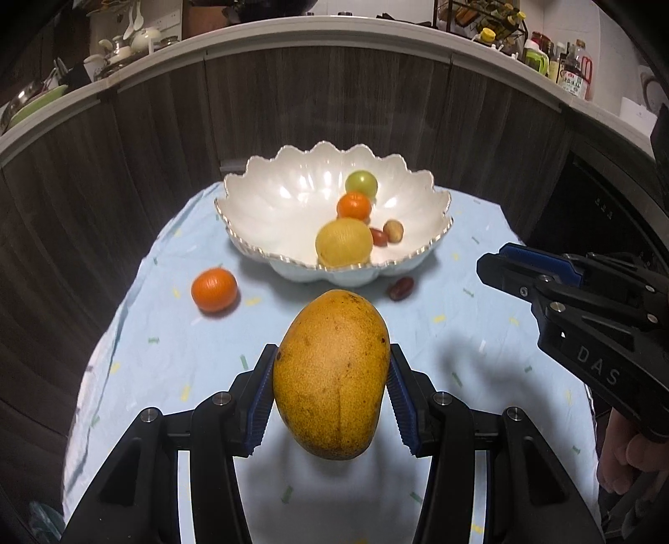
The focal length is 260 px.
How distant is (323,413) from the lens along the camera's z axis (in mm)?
86

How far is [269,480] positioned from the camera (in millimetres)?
144

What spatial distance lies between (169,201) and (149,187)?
0.098 meters

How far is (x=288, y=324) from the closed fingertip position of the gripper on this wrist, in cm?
11.6

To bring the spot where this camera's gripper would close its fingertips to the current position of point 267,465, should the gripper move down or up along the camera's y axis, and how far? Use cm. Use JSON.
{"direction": "down", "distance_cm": 9.9}

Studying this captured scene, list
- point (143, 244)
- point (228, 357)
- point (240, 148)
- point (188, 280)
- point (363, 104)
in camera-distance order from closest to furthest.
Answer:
point (228, 357) < point (188, 280) < point (363, 104) < point (240, 148) < point (143, 244)

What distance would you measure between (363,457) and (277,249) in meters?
0.235

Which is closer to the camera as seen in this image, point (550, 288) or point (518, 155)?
point (550, 288)

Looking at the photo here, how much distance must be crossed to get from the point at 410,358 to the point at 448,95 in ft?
1.938

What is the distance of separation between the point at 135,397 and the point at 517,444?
0.270m

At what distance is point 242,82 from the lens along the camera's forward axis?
0.453 metres

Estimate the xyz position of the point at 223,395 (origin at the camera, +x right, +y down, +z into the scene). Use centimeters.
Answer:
(-3.7, 3.8, 7.7)

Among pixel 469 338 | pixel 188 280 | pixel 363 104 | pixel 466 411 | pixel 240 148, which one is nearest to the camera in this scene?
pixel 466 411

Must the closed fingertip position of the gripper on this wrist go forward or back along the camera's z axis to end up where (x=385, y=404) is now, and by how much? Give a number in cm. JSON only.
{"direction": "forward", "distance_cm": 6.0}

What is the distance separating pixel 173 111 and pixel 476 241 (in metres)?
0.793

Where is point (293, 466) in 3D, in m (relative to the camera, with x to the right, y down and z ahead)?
(-0.028, 0.133, 0.154)

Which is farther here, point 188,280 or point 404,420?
point 188,280

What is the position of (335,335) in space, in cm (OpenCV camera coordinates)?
(0.2, 2.0, 9.8)

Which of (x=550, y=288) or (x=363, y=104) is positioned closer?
(x=550, y=288)

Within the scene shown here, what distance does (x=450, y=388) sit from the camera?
0.199 metres

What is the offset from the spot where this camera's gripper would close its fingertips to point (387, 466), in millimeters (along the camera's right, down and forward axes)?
(42, 102, 25)

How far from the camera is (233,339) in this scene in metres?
0.224

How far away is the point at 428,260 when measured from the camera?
30.6 centimetres

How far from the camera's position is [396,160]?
35.7cm

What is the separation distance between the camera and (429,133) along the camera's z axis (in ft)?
1.719

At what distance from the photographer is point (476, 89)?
0.404 meters
